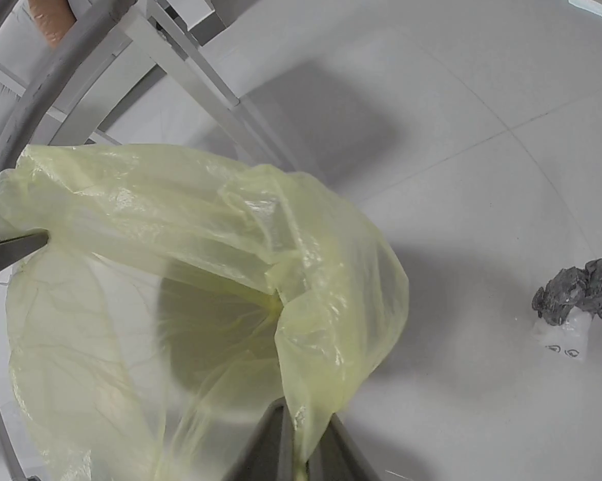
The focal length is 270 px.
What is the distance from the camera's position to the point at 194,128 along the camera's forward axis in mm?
776

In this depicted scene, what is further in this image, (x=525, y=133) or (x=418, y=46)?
(x=418, y=46)

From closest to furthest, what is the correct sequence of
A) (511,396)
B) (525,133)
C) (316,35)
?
(511,396) → (525,133) → (316,35)

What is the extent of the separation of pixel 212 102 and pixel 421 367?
1.640 feet

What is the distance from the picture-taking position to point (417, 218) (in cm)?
44.3

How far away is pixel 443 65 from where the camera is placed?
51.7 centimetres

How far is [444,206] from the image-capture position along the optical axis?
430 mm

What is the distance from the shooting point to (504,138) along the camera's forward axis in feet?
1.372

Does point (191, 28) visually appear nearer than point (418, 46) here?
No

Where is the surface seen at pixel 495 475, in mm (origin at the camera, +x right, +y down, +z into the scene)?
(313, 363, 263)

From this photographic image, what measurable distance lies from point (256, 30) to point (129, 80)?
83.9 centimetres

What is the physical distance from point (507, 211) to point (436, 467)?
1.443 feet

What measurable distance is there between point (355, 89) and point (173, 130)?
23.93 inches

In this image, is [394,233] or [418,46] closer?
[394,233]

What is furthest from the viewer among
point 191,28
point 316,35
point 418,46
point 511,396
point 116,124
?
point 116,124

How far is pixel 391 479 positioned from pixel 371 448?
67 mm

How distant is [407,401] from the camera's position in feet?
1.181

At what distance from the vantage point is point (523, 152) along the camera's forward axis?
39.7 cm

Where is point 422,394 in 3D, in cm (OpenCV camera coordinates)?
(19.3, 23.9, 35.5)

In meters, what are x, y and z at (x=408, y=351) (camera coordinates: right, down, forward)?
(0.174, 0.176, 0.386)

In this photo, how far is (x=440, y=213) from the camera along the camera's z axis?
430 millimetres

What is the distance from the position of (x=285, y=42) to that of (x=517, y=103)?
689 millimetres

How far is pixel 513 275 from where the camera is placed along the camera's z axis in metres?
0.354
